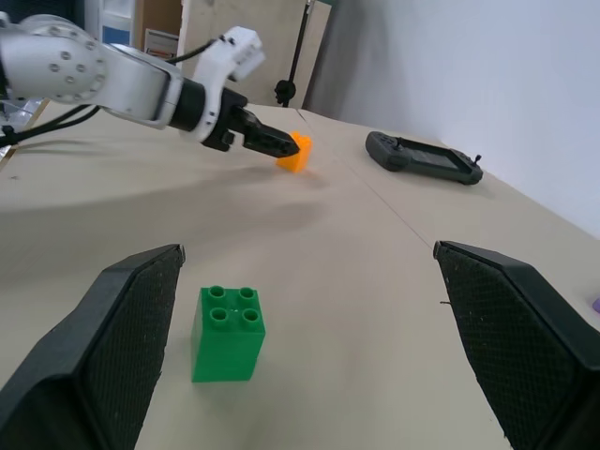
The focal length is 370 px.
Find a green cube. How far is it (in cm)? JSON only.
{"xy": [227, 333], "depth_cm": 17.8}
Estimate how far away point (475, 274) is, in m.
0.082
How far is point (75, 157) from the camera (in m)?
0.348
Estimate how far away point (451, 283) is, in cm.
9.5
